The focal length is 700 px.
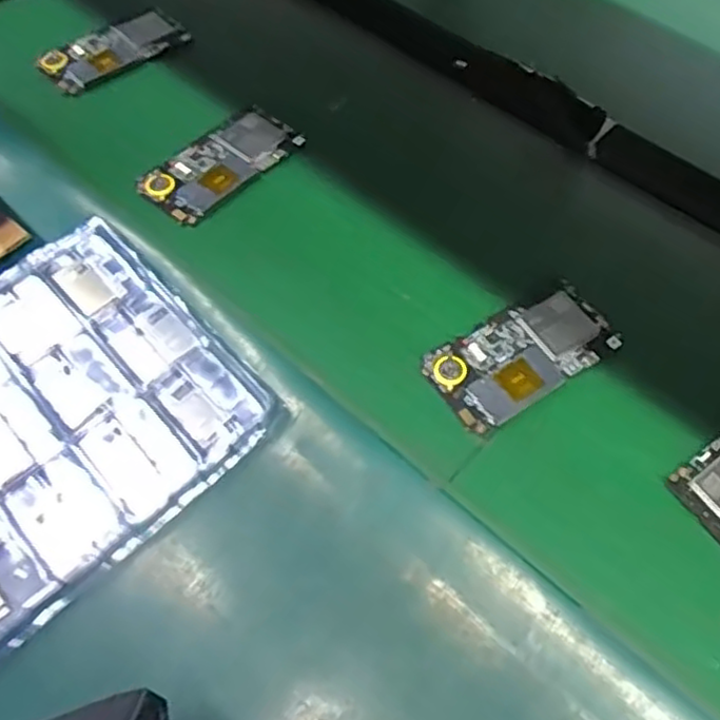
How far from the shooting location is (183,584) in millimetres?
395

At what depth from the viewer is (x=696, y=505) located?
0.39 metres

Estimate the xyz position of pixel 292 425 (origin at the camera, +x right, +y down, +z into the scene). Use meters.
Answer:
(-0.038, 0.038, 0.431)

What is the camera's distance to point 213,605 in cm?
39.0

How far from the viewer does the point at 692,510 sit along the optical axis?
0.39 m

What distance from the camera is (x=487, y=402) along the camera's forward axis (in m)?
0.43

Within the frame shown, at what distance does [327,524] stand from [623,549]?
0.17 metres

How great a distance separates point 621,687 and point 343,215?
36.5 cm

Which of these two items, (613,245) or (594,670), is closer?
(594,670)

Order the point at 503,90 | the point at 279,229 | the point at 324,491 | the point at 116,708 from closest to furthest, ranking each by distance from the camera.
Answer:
the point at 116,708, the point at 324,491, the point at 279,229, the point at 503,90

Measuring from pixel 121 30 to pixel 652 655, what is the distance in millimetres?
649

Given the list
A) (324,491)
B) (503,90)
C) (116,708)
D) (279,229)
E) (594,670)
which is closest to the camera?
(116,708)

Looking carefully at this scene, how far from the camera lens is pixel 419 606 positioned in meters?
0.37

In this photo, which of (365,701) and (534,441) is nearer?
(365,701)

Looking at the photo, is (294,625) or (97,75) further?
(97,75)

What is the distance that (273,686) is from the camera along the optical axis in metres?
0.36

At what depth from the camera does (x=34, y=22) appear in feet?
2.12

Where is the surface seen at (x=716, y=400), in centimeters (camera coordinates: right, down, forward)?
(33.2, 3.7, 61.7)

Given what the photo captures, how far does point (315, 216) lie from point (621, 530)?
1.021 feet

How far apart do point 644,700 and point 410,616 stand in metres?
0.12

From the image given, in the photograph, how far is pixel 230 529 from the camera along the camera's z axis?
408mm

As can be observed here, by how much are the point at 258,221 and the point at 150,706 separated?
0.34 meters

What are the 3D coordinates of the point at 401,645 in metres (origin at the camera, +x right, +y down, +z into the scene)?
(0.023, 0.145, 0.367)
